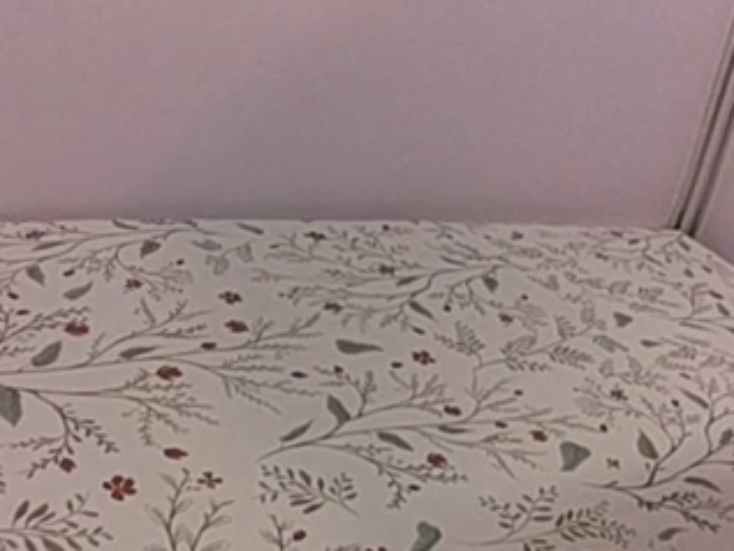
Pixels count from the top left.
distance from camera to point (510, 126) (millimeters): 787
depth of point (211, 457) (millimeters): 398
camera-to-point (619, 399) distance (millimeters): 529
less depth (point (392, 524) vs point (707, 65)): point (392, 524)
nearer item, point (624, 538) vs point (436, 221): point (624, 538)
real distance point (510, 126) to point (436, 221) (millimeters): 123
